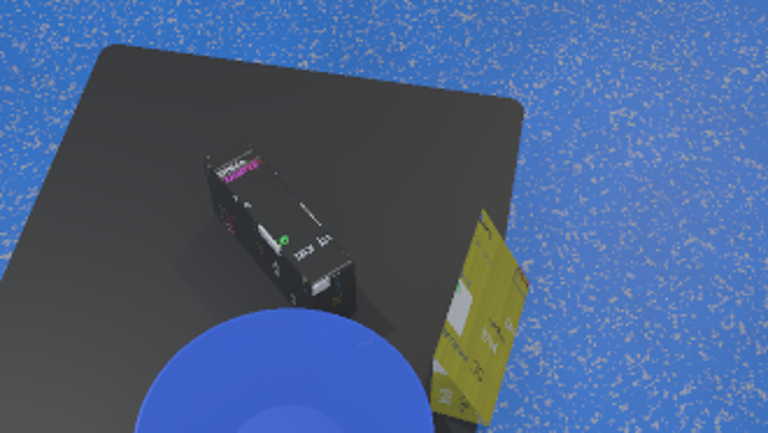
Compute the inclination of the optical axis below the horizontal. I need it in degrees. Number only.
53
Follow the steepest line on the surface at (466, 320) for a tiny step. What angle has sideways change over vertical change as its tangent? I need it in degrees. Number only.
29
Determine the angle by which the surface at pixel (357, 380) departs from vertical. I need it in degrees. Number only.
52
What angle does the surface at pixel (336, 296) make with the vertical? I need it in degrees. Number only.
0
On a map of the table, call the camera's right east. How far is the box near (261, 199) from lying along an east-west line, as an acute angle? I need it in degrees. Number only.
53
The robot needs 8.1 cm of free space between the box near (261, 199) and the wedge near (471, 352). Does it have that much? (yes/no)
no
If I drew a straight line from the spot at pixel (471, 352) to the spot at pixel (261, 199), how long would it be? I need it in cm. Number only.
11.3
